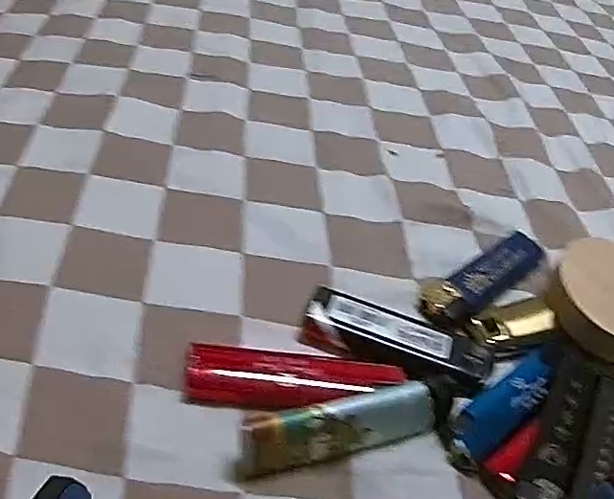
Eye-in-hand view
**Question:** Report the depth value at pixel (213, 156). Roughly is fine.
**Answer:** approx. 31 centimeters

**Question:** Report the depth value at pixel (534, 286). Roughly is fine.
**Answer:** approx. 28 centimeters

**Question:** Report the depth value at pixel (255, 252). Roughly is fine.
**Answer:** approx. 27 centimeters

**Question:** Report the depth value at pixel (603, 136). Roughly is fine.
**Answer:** approx. 39 centimeters

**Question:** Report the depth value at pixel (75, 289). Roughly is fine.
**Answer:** approx. 23 centimeters

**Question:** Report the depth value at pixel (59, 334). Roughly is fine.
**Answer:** approx. 21 centimeters

